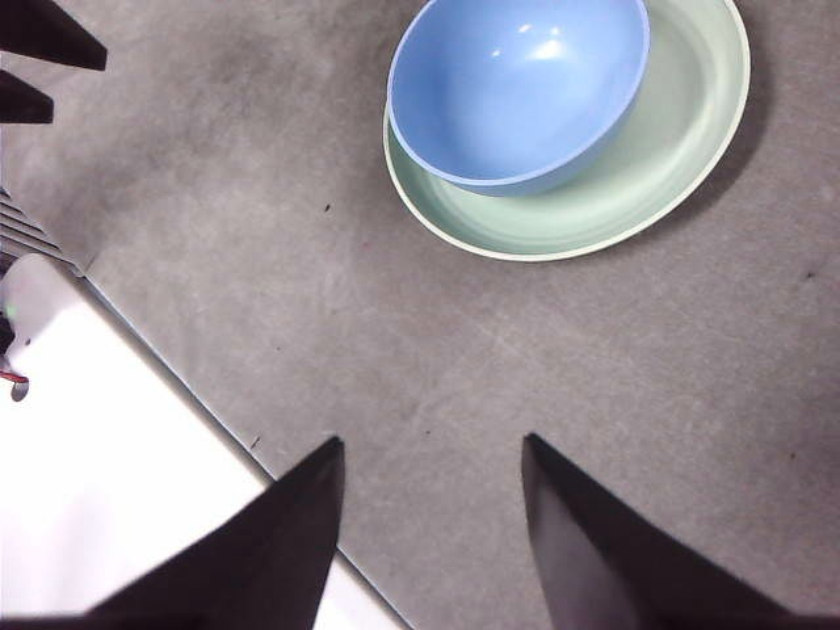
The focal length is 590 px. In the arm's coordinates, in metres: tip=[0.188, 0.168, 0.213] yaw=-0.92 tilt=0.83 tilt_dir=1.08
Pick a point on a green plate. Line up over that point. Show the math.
Green plate: pixel (677, 131)
Going straight down, the gripper lands at: (590, 504)
Offset right in the image ~ 0.062 m
Offset up in the image ~ 0.185 m
Image right, in the arm's axes = (cos(yaw), sin(yaw)) = (cos(-0.92), sin(-0.92)) = (0.606, -0.796)
Image up, in the arm's axes = (-sin(yaw), cos(yaw)) = (0.796, 0.606)
Move = offset right * image right + offset up * image up = 0.062 * (0.606, -0.796) + 0.185 * (0.796, 0.606) = (0.185, 0.063) m
Target = tip + move = (0.188, 0.168) + (0.185, 0.063) = (0.373, 0.231) m
Length of the move = sqrt(0.185**2 + 0.063**2) = 0.195 m
Lined up to begin with (within 0.02 m)? 0.195 >= 0.02, so no
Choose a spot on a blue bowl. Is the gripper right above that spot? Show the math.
Blue bowl: pixel (512, 92)
Going straight down, the gripper lands at: (590, 504)
Offset right in the image ~ -0.023 m
Offset up in the image ~ 0.230 m
Image right, in the arm's axes = (cos(yaw), sin(yaw)) = (cos(-0.92), sin(-0.92)) = (0.606, -0.796)
Image up, in the arm's axes = (-sin(yaw), cos(yaw)) = (0.796, 0.606)
Move = offset right * image right + offset up * image up = -0.023 * (0.606, -0.796) + 0.230 * (0.796, 0.606) = (0.169, 0.158) m
Target = tip + move = (0.188, 0.168) + (0.169, 0.158) = (0.357, 0.326) m
Length of the move = sqrt(0.169**2 + 0.158**2) = 0.231 m
Lined up (within 0.02 m)? 0.231 >= 0.02, so no
